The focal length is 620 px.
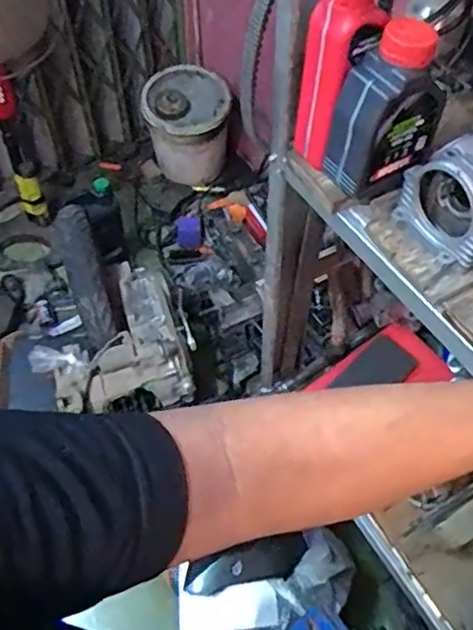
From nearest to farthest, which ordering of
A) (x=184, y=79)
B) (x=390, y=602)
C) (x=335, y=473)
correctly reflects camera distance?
1. (x=335, y=473)
2. (x=390, y=602)
3. (x=184, y=79)

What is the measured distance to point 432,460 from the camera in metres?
0.42

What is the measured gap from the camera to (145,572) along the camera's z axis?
14.53 inches

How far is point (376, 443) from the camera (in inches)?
16.20

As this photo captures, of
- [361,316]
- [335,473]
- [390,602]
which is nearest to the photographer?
[335,473]

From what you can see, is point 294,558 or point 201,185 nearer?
point 294,558

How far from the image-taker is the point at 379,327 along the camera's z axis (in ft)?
4.02

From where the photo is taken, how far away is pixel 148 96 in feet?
6.26

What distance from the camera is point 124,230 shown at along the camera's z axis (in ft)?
6.68

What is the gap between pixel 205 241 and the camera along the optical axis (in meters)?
2.00

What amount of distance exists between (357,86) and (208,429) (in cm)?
39.2

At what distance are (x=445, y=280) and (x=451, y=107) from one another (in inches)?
12.23

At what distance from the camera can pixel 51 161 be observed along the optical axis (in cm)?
226.2

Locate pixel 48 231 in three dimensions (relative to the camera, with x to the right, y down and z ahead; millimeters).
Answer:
(-616, -281, 2070)

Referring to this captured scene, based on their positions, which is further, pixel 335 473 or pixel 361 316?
pixel 361 316

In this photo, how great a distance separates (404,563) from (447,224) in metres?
0.65

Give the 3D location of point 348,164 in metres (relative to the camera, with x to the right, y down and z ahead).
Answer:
(0.124, -0.167, 0.672)

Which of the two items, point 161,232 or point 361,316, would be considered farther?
point 161,232

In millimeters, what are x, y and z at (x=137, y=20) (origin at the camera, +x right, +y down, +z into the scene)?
(-317, -952, 1963)

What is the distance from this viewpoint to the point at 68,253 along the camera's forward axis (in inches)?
59.31

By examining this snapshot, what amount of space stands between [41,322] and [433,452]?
1.58 m

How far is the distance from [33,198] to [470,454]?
1.81 m

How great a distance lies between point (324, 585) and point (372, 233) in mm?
879
